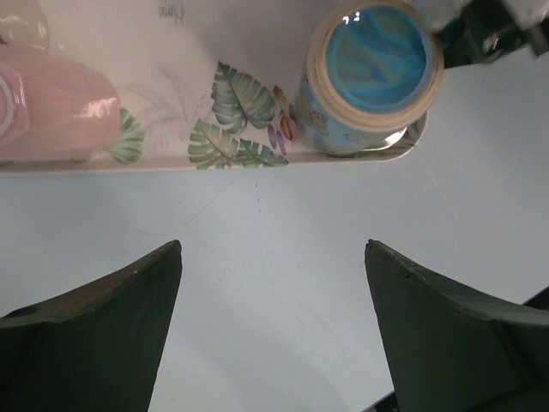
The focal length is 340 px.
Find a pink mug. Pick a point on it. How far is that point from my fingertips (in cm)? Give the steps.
Where the fingertips would meet: pixel (273, 248), depth ~ 14.9 cm
Pink mug: pixel (51, 111), depth ~ 21.5 cm
Ahead = object depth - fingertip depth = 21.5 - 14.9 = 6.6 cm
Right of the fingertips ~ -14.4 cm
Down from the fingertips ~ -8.1 cm
Total distance = sqrt(ahead**2 + right**2 + down**2) = sqrt(6.6**2 + (-14.4)**2 + (-8.1)**2) = 17.8 cm
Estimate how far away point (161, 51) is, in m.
0.298
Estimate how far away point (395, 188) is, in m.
0.343
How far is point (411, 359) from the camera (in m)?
0.100
